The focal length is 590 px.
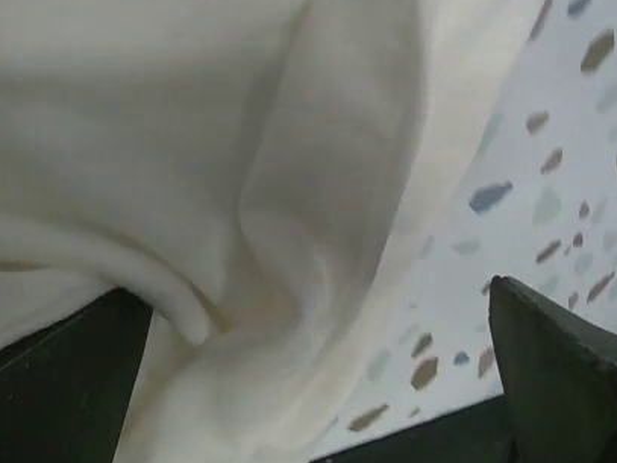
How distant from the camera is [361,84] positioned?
137mm

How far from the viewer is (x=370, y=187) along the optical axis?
147mm

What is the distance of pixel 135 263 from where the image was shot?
0.139 m

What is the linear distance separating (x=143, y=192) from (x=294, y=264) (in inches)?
1.61

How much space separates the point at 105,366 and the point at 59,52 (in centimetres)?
6.3

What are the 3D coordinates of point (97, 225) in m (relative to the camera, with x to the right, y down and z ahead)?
(-0.046, -0.002, 0.133)

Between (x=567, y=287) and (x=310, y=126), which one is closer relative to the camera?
(x=310, y=126)

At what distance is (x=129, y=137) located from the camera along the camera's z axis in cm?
12.8

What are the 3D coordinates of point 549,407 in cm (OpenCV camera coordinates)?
(4.3, 3.1, 10.5)

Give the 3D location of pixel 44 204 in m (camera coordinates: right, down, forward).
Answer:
(-0.055, -0.006, 0.126)

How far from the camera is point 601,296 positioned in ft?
0.988

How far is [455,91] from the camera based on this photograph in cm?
15.5

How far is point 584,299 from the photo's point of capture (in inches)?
11.48

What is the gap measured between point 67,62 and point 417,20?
7.5cm

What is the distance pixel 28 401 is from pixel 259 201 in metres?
0.069

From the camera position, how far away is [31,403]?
9.7 centimetres

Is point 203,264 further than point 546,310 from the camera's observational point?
Yes

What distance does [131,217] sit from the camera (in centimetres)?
13.5

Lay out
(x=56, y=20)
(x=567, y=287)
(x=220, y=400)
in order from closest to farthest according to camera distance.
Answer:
(x=56, y=20) → (x=220, y=400) → (x=567, y=287)

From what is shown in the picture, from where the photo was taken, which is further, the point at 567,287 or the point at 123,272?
the point at 567,287

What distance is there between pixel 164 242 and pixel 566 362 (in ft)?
0.299

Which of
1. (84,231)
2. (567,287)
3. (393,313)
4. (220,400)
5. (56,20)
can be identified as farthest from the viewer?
(567,287)
